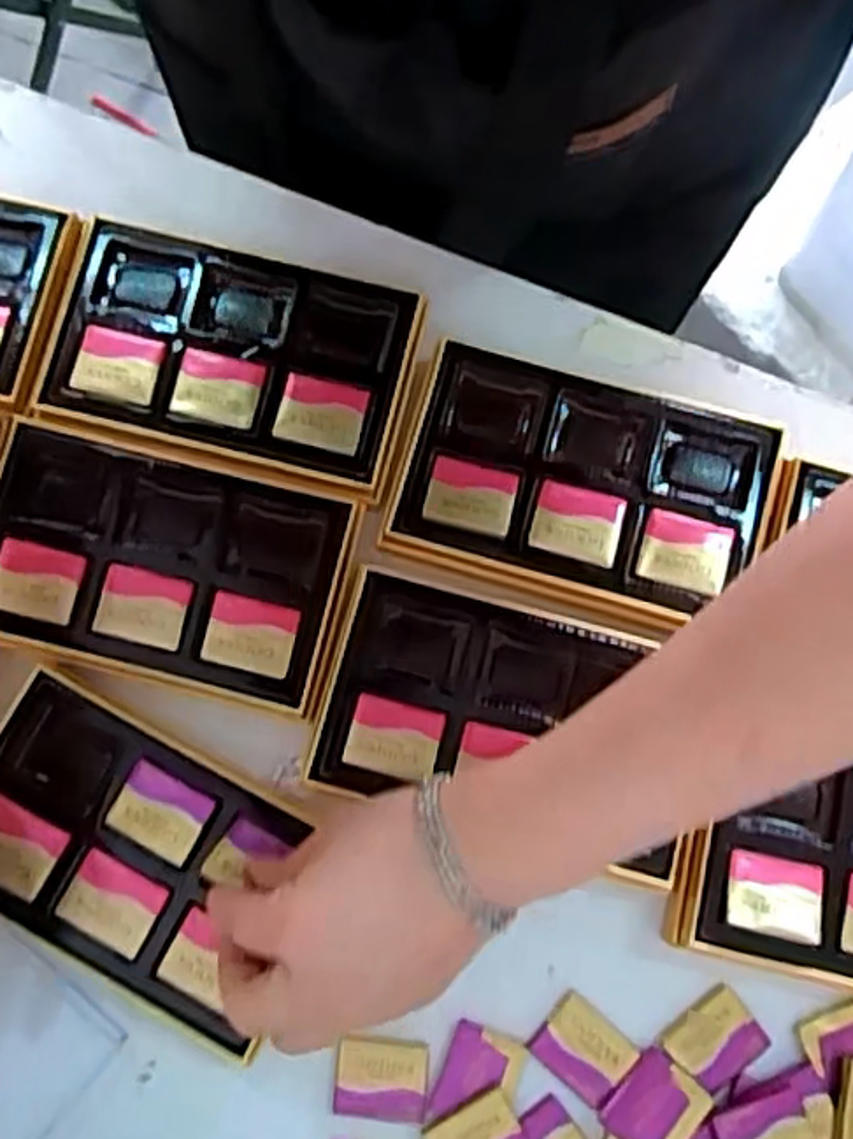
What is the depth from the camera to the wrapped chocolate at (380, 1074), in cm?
42.8
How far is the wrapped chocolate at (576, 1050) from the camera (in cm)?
43.2
